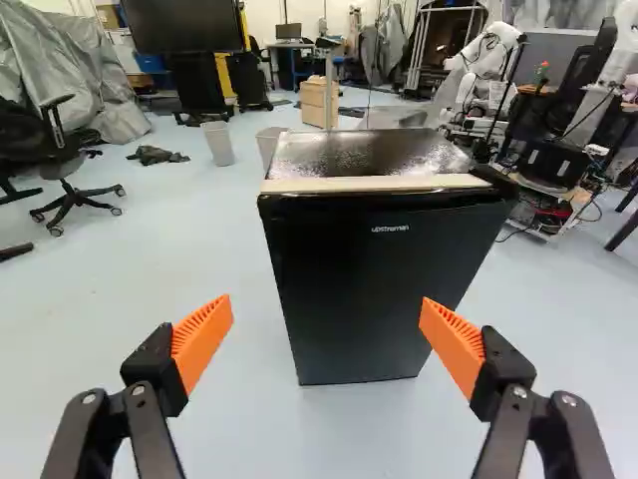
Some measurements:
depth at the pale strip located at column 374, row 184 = 44.8 cm
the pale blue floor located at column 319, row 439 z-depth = 79.4 cm
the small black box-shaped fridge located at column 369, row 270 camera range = 51.9 cm
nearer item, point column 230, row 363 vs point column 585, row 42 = point column 230, row 363
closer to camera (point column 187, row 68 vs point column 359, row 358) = point column 359, row 358
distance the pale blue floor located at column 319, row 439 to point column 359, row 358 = 30.7 cm
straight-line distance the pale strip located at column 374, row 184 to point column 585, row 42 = 343.0 cm
